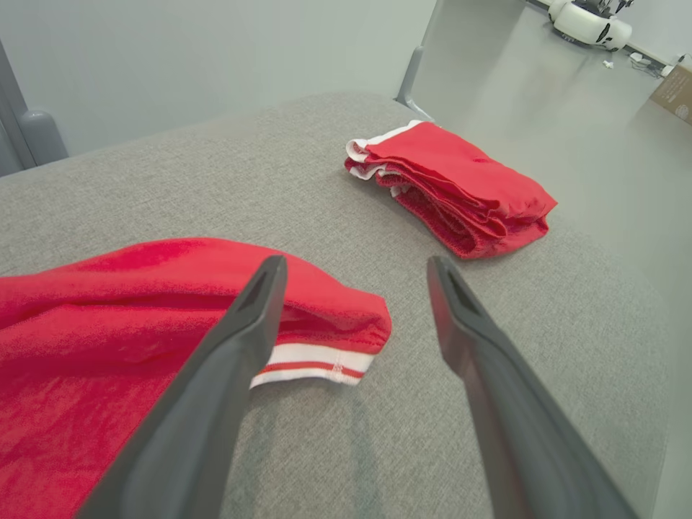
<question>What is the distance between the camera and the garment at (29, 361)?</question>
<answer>5.8 in</answer>
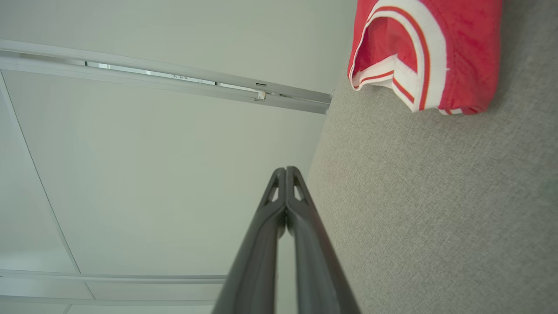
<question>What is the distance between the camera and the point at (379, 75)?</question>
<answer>8.5 in</answer>
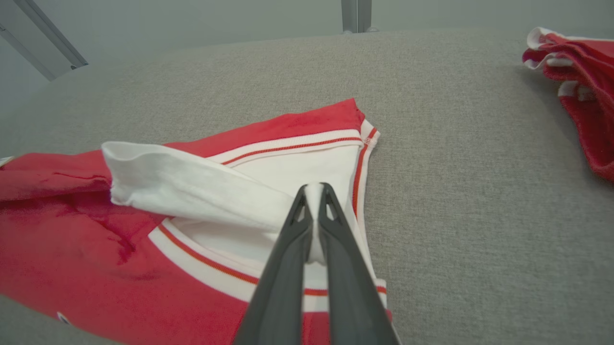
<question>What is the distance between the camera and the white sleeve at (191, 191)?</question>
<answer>5.5 in</answer>
